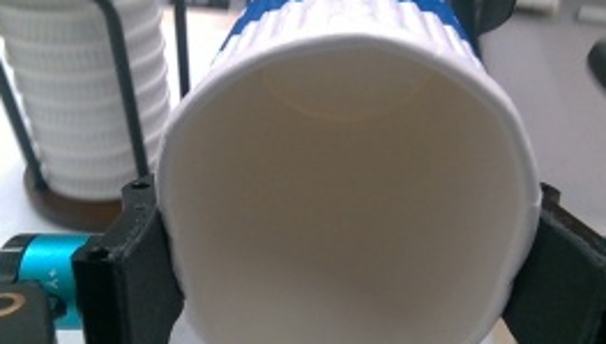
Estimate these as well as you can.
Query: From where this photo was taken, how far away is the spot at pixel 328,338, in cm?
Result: ~8.9 cm.
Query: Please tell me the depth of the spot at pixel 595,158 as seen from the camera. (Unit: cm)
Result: ~143.1 cm.
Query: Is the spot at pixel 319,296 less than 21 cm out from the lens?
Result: Yes.
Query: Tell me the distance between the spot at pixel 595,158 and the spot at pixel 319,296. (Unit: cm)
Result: ~157.4 cm.
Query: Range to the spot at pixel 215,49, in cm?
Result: ~47.3 cm.
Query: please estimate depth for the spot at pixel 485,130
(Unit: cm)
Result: ~7.3 cm.
